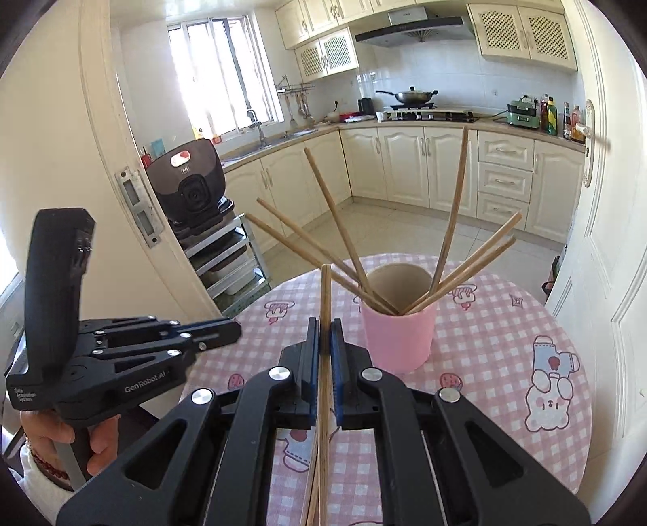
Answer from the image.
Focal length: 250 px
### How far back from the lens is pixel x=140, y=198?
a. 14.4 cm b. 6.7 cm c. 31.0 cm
c

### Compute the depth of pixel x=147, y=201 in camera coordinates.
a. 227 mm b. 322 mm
b

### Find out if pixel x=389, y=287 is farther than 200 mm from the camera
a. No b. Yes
b

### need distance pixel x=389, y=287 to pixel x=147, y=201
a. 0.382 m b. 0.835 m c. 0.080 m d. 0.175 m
a

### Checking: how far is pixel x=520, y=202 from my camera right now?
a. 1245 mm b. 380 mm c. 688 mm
a

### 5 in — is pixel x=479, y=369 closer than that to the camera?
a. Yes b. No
b

